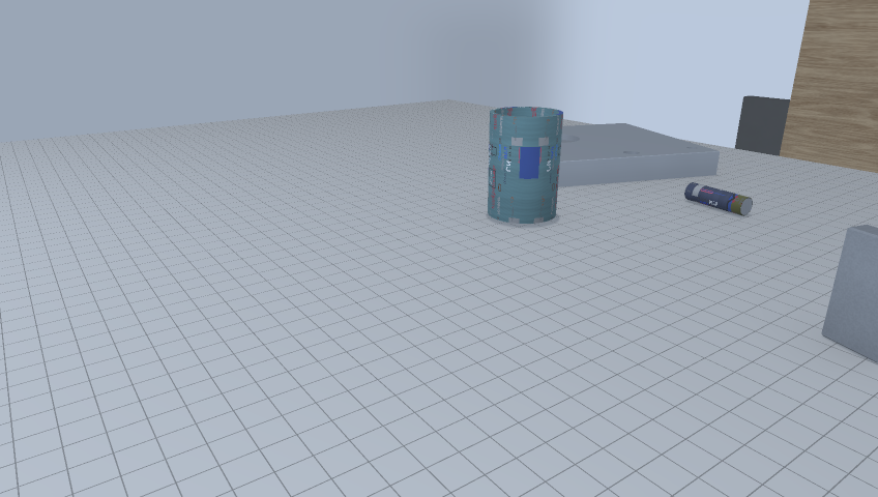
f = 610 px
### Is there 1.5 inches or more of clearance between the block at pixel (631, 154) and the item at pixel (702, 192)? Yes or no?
Yes.

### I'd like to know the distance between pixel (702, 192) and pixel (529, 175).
About 5.9 inches.

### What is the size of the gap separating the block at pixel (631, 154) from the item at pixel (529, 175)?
About 2.2 inches.

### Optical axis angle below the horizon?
About 21 degrees.

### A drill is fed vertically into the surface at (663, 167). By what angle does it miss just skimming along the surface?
About 0 degrees.

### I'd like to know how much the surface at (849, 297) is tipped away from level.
About 90 degrees.

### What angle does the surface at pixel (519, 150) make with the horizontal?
About 90 degrees.

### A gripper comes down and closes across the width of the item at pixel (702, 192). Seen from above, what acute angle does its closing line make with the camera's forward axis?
About 60 degrees.

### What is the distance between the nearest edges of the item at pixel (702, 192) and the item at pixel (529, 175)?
About 4.4 inches.

